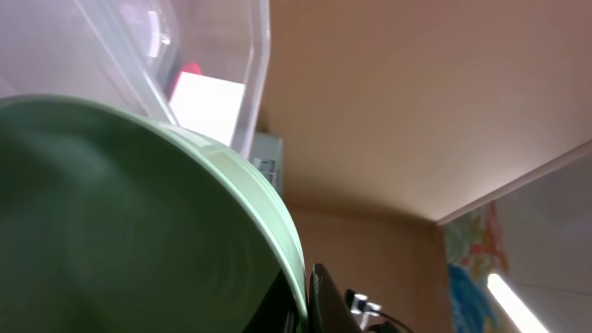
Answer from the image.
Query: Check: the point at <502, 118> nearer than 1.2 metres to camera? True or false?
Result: True
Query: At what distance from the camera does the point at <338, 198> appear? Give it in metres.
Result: 1.135 metres
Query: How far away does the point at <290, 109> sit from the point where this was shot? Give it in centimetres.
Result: 71.5 centimetres
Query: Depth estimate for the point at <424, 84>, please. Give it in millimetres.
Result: 585 millimetres
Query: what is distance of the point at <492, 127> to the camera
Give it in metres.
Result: 0.662 metres
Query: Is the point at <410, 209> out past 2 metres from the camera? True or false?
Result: False
